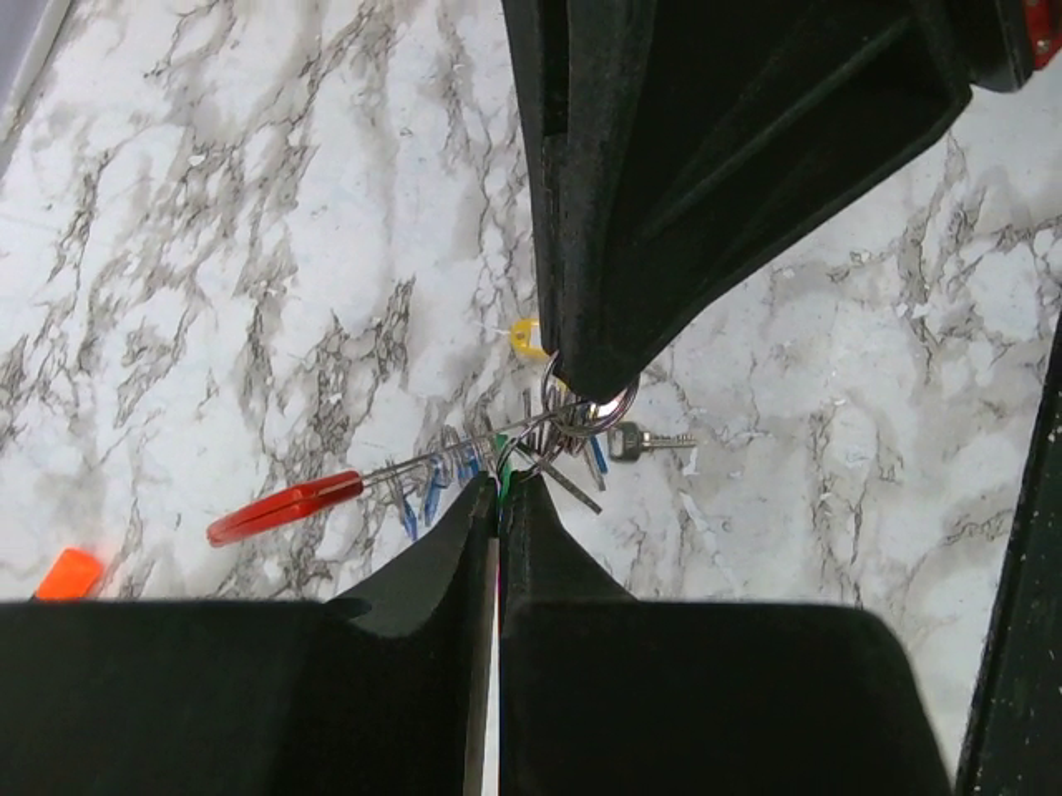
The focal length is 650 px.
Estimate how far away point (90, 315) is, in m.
0.44
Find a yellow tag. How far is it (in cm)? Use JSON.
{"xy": [525, 335], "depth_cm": 39.4}
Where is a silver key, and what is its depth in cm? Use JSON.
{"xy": [628, 440], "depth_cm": 38.6}
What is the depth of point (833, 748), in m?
0.03
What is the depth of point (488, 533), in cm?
10.7
